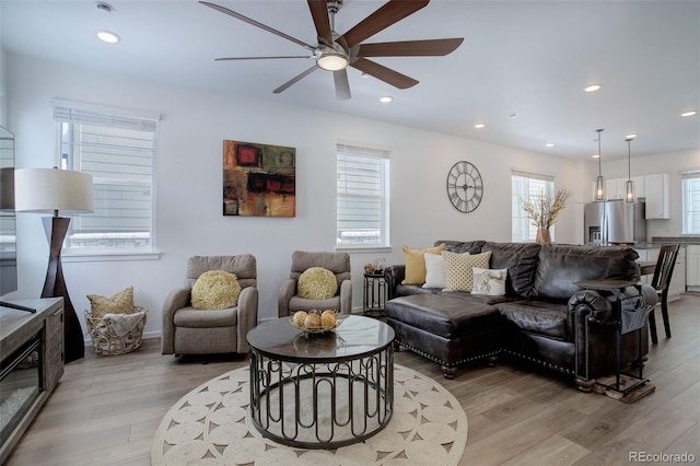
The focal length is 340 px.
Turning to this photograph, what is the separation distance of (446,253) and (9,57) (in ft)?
15.2

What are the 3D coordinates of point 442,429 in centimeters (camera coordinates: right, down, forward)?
(53, 112, 192)

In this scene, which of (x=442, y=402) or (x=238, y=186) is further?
(x=238, y=186)

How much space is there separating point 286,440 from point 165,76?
3524 mm

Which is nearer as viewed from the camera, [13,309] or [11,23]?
[13,309]

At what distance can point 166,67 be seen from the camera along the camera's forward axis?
325 centimetres

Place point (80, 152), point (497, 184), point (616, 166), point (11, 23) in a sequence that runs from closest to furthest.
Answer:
point (11, 23), point (80, 152), point (497, 184), point (616, 166)

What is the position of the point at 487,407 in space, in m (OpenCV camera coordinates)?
(0.89, 1.13, 2.18)

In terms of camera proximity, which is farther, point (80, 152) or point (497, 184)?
point (497, 184)

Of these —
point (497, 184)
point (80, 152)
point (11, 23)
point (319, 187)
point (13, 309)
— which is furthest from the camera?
point (497, 184)

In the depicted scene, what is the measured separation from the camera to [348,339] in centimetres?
203

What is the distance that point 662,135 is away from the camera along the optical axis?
215 inches

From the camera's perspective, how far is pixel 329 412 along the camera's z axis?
6.78 feet

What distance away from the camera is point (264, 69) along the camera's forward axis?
3.29 meters

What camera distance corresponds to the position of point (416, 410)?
2.12 metres

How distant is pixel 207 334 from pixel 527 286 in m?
3.07

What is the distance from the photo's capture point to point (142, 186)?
3572 mm

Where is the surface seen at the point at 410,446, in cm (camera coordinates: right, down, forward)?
(32, 112, 176)

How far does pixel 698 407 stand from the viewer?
84.7 inches

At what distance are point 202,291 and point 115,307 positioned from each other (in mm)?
891

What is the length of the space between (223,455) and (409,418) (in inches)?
41.3

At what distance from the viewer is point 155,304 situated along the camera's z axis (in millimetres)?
3570

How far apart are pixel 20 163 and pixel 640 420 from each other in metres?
5.20
